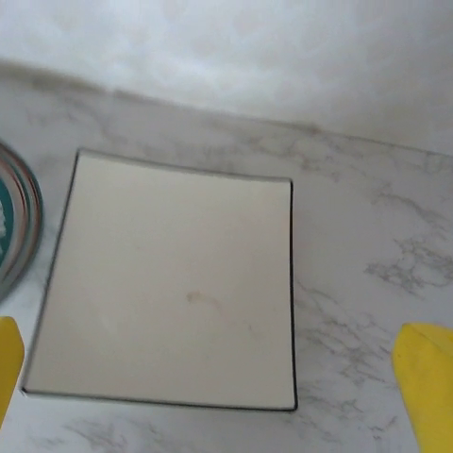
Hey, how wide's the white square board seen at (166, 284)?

8.8 inches

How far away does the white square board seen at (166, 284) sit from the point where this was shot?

13.4 inches

